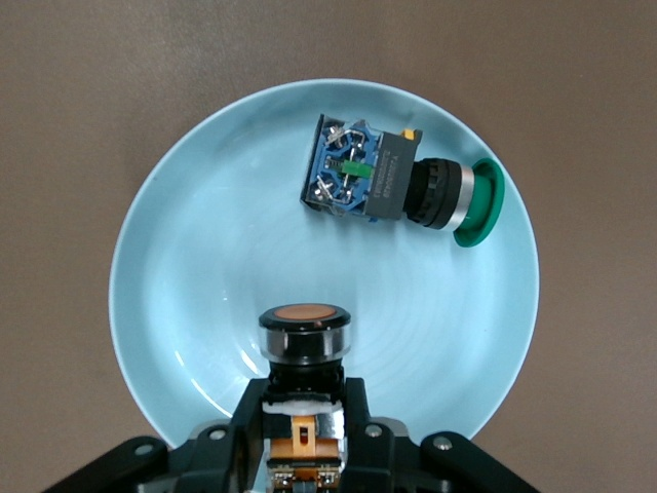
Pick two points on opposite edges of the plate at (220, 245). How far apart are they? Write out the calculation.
Actual span ≈ 17.8 cm
Edge pixels: (112, 265), (536, 256)
Span in pixels = sqrt((536 - 112)^2 + (265 - 256)^2) = 424 px
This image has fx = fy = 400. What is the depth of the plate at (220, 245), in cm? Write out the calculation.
Depth = focal length * actual span / span in pixels = 400 * 17.8 / 424 = 16.8 cm
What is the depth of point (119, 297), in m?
0.157
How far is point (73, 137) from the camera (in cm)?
16.2
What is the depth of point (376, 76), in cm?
17.7
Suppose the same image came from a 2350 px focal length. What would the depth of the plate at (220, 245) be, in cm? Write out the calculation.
Depth = focal length * actual span / span in pixels = 2350 * 17.8 / 424 = 98.7 cm
